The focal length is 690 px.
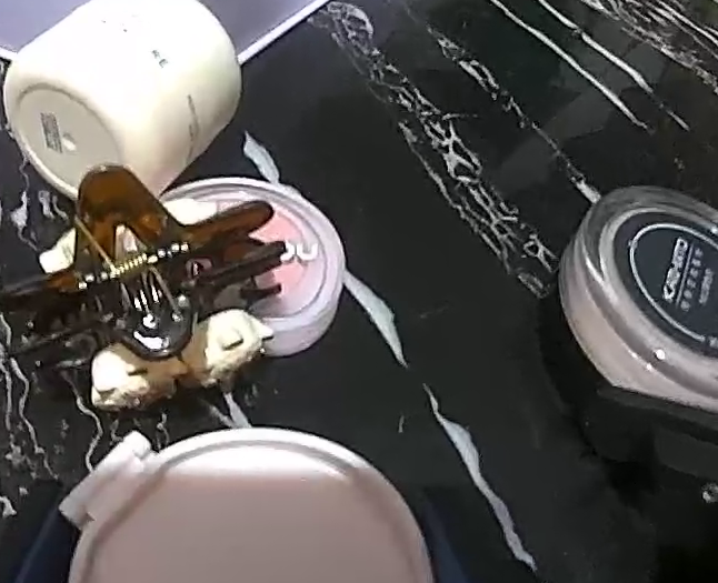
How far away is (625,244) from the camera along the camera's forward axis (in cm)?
15.9

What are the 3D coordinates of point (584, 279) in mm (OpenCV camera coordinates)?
(53, -3, 155)

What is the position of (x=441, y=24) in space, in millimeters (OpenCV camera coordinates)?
(37, -110, 267)

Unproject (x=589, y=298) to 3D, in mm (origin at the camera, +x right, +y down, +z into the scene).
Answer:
(54, 1, 153)

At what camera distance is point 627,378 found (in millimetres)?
143

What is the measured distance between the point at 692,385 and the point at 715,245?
0.045 meters

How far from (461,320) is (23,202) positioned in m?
0.121

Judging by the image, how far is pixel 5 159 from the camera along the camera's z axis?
18.1 cm

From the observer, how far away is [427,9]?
274mm

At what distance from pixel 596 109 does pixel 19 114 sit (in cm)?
20.0

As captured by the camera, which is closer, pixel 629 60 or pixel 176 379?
pixel 176 379

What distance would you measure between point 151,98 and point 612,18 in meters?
0.256

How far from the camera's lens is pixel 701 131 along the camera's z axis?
0.252 meters

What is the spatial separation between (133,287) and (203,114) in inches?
2.22

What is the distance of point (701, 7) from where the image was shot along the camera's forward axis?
0.353m

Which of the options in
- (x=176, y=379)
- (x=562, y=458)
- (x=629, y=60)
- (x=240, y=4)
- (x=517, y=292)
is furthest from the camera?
(x=629, y=60)

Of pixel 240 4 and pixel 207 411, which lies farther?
pixel 240 4

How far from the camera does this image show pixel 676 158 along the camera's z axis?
0.235m

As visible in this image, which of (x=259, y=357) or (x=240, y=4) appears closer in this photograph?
(x=259, y=357)

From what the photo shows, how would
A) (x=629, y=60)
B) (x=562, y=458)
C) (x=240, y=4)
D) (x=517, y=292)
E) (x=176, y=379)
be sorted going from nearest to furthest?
(x=176, y=379)
(x=562, y=458)
(x=517, y=292)
(x=240, y=4)
(x=629, y=60)

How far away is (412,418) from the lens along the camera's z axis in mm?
149

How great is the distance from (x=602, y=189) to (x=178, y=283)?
0.479 feet

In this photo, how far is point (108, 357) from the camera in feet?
0.405
